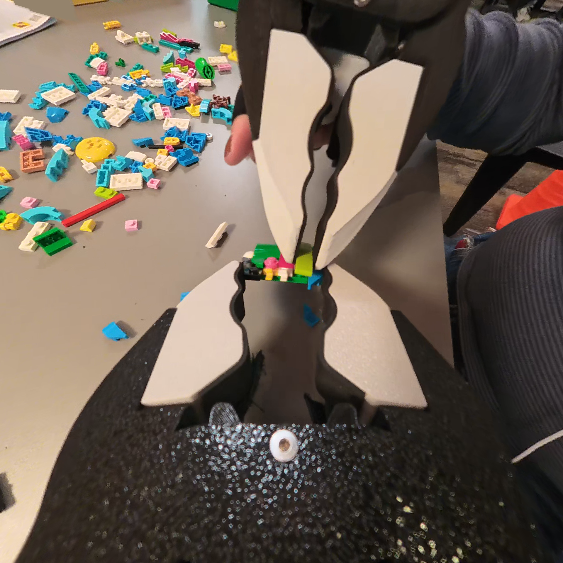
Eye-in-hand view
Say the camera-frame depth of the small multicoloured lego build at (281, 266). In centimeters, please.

12.5 centimetres.

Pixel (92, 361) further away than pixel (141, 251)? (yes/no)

No.

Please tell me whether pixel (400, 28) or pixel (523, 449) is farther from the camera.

Pixel (523, 449).

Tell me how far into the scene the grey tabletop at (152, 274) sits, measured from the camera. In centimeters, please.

16.9 centimetres.

